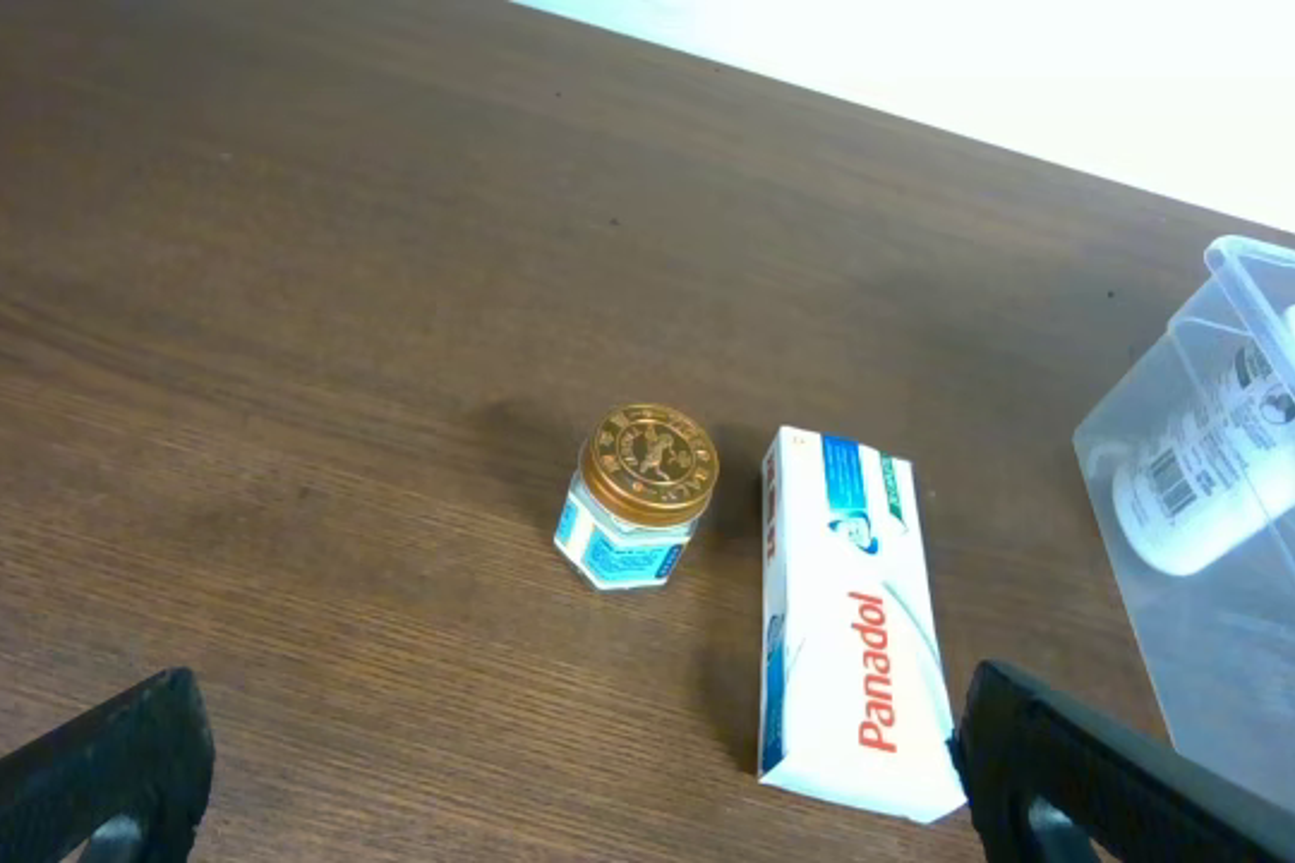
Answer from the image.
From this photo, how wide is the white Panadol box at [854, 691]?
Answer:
around 0.050 m
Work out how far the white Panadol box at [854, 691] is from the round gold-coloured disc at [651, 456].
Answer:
around 0.087 m
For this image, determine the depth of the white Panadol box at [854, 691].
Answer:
around 0.216 m
